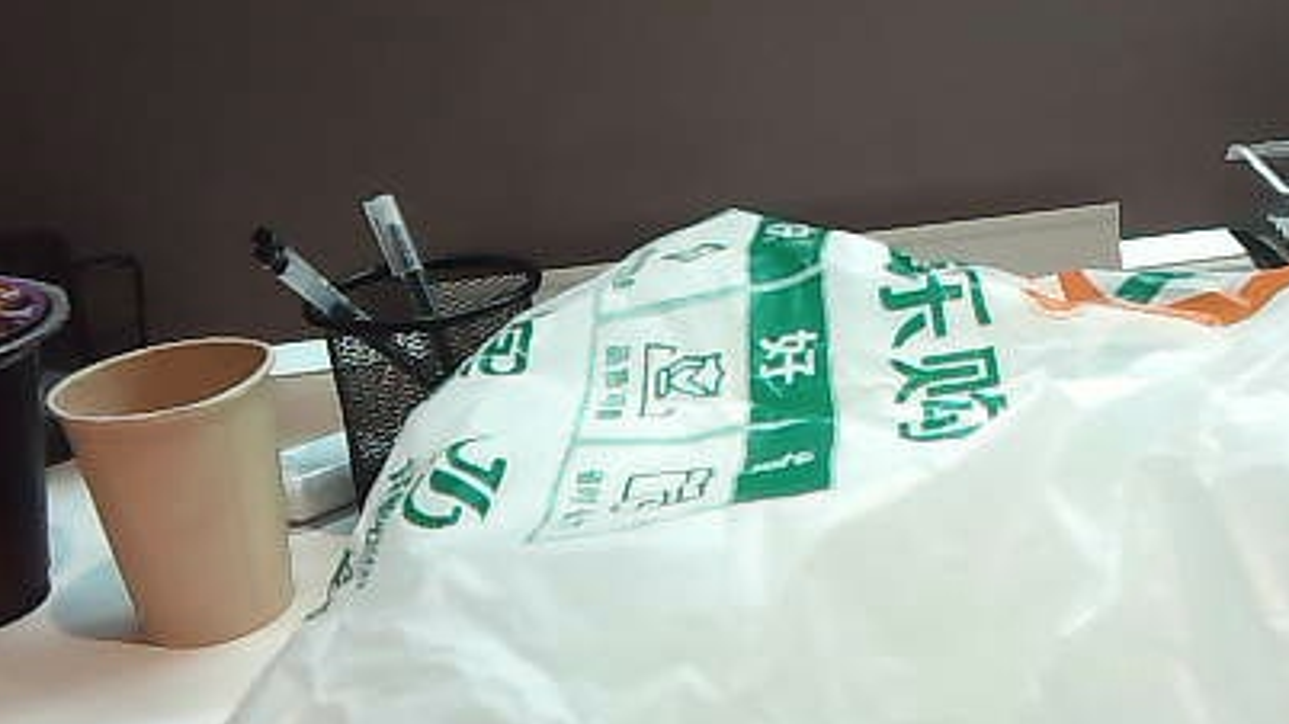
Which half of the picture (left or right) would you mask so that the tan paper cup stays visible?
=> Right.
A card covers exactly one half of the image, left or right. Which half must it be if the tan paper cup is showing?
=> Right.
